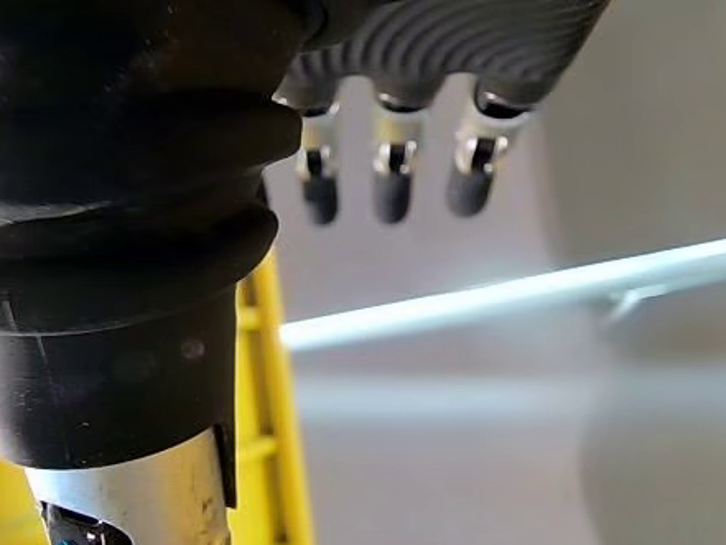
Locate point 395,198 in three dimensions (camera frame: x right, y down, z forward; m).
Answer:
(0.013, -0.029, 0.202)

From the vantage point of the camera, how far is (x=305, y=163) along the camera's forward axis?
0.162 meters

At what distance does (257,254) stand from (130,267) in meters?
0.022

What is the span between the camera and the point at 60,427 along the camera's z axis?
66 millimetres

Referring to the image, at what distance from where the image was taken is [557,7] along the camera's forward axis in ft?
0.309

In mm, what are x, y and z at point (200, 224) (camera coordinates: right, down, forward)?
(-22, -6, 65)

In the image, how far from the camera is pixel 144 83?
5.3 cm

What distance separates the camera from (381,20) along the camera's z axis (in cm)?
8.7

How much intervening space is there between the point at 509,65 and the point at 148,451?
3.92 inches

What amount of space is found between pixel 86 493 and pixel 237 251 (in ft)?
0.142

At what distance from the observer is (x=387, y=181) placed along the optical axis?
0.190 metres

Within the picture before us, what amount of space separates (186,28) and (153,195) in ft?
0.060

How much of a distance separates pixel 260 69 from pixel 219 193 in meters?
0.017

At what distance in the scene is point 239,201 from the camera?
70 mm

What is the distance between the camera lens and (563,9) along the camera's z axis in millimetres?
95

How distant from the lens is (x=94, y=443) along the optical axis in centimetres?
6.8

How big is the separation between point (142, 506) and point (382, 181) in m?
0.142

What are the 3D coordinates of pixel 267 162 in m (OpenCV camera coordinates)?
(-0.013, -0.015, 0.070)
